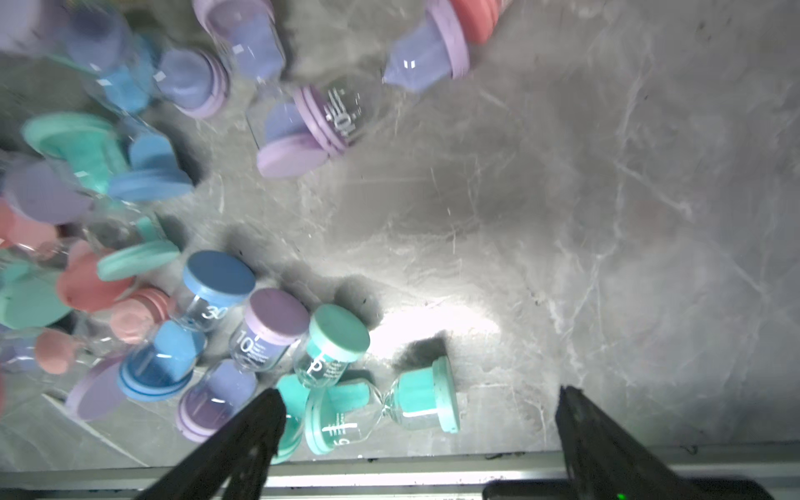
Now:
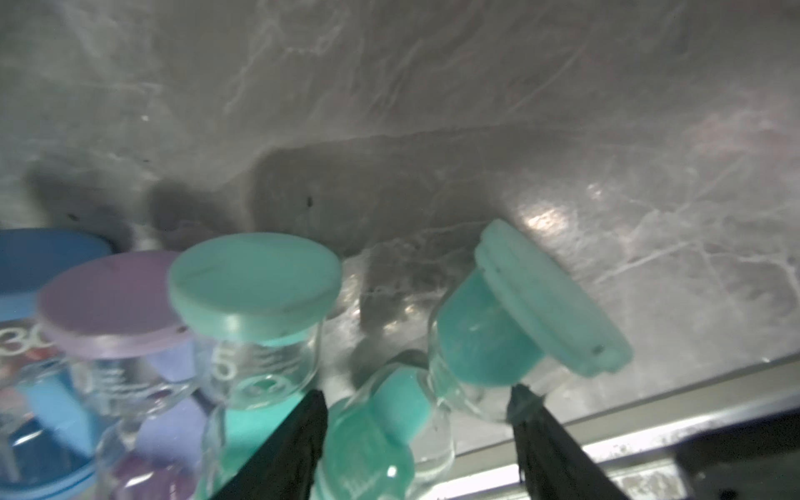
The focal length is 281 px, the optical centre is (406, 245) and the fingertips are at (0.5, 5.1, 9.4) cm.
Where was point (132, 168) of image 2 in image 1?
[289, 249]
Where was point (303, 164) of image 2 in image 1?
[369, 285]
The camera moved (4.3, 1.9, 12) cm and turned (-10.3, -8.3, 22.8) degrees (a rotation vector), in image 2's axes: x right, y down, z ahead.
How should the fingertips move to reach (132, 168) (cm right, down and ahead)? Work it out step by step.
Same point in image 1: (289, 249)
Lens distortion: small
Corrected for the turn = (289, 249) rotated by (10.3, 8.3, -22.8) degrees = (334, 236)
Parallax in x = 334 − 132 = 202 px
Pixels from centre = 334 − 406 = -72 px
Depth = (focal length × move right − pixels from centre × move ahead) / parallax = (281 × 4.3 − (-72) × 12) / 202 = (1208.3 − (-864)) / 202 = 2072.3 / 202 = 10.3 cm
Right of the camera ≈ -10.1 cm
Down from the camera ≈ -2.6 cm
From the fingertips = (right, down, depth) − fingertips = (-10.1, -2.6, 10.3) − (0.5, 5.1, 9.4) = (-10.6, -7.7, 0.9) cm
Between the fingers? no
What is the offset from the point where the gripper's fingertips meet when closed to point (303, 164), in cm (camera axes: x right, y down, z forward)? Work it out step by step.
Same point in image 1: (369, 285)
Lens distortion: small
Corrected for the turn = (369, 285) rotated by (10.3, 8.3, -22.8) degrees = (417, 238)
Parallax in x = 417 − 303 = 114 px
Pixels from centre = 417 − 406 = 11 px
Depth = (focal length × move right − pixels from centre × move ahead) / parallax = (281 × 4.3 − 11 × 12) / 114 = (1208.3 − 132) / 114 = 1076.3 / 114 = 9.4 cm
Right of the camera = (x − centre x) × depth / focal length = (303 − 406) × 9.4 / 281 = -3.4 cm
Down from the camera = (y − centre y) × depth / focal length = (164 − 245) × 9.4 / 281 = -2.7 cm
From the fingertips = (right, down, depth) − fingertips = (-3.4, -2.7, 9.4) − (0.5, 5.1, 9.4) = (-3.9, -7.8, 0.0) cm
Between the fingers? no
